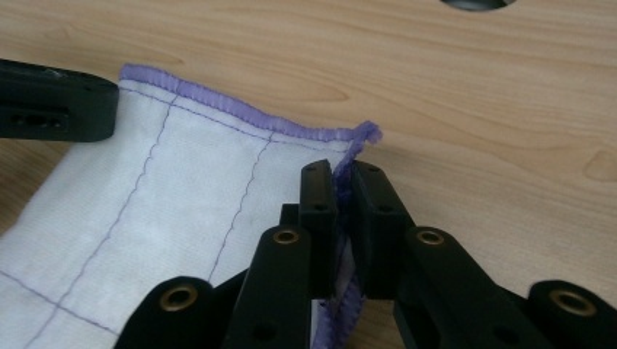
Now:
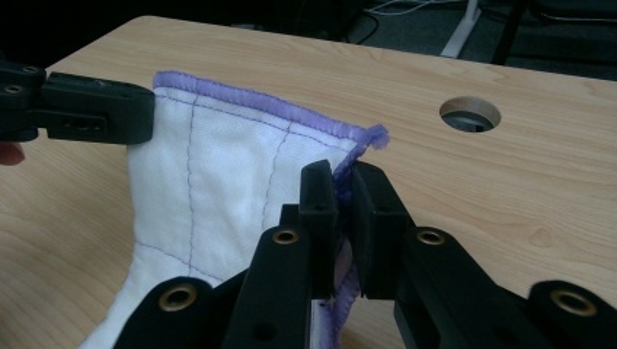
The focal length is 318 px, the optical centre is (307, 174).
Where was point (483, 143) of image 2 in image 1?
[499, 25]
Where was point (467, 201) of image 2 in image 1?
[481, 116]
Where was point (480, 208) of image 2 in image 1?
[502, 126]
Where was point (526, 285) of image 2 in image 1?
[584, 248]
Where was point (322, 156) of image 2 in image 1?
moved
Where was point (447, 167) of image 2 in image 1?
[446, 67]
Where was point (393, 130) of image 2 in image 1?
[362, 17]
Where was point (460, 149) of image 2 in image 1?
[465, 37]
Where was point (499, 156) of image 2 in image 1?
[526, 43]
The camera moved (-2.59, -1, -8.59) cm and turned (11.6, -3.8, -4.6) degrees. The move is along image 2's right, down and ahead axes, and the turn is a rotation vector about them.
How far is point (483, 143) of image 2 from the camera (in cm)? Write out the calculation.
Same point in image 1: (499, 25)
Lens distortion: small
Without the rotation = (499, 25) rotated by (-11.6, 3.8, 4.6) degrees = (524, 109)
Parallax in x = 524 - 483 = 41 px
Pixels from centre = 524 - 307 = 217 px
Depth = (focal length · move right - pixels from centre · move ahead) / parallax = (318 · (-2.59) - 217 · (-8.59)) / 41 = (-823.62 - (-1864.03)) / 41 = 1040.41 / 41 = 25.4 cm
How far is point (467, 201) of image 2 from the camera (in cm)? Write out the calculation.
Same point in image 1: (481, 116)
Lens distortion: small
Without the rotation = (481, 116) rotated by (-11.6, 3.8, 4.6) degrees = (509, 195)
Parallax in x = 509 - 467 = 42 px
Pixels from centre = 509 - 307 = 202 px
Depth = (focal length · move right - pixels from centre · move ahead) / parallax = (318 · (-2.59) - 202 · (-8.59)) / 42 = (-823.62 - (-1735.18)) / 42 = 911.56 / 42 = 21.7 cm
